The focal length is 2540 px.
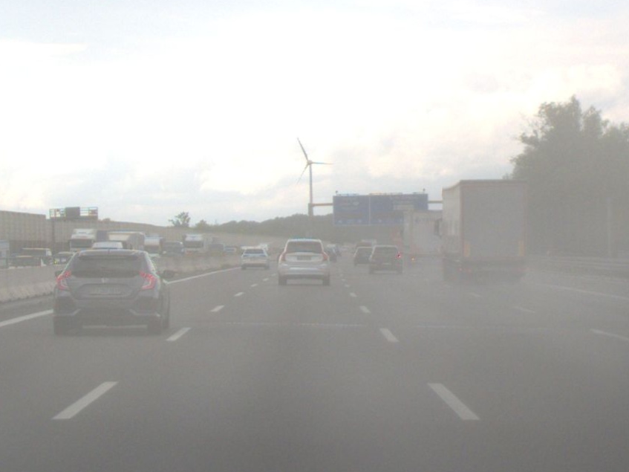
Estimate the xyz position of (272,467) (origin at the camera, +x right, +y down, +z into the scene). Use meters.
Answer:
(-0.29, 1.60, 17.66)

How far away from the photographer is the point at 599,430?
21.2m

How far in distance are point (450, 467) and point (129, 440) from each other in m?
3.26

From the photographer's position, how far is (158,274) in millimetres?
40002

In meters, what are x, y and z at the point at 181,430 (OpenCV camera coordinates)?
(-1.10, 1.59, 21.03)

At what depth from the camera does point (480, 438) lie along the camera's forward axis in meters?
20.1

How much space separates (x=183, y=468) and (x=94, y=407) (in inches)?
249

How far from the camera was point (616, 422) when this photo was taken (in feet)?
73.1

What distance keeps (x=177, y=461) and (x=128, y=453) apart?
1151mm

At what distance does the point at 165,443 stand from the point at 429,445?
205cm

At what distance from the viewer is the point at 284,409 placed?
78.9 ft

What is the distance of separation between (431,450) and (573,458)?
4.50ft

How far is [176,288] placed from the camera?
40020 millimetres

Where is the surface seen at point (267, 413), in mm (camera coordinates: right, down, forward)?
(-426, 1613, 23243)

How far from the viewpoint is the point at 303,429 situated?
2103 centimetres

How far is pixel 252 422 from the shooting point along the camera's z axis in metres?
22.1

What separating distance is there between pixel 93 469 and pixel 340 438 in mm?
3125

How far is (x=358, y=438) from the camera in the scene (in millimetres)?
20130
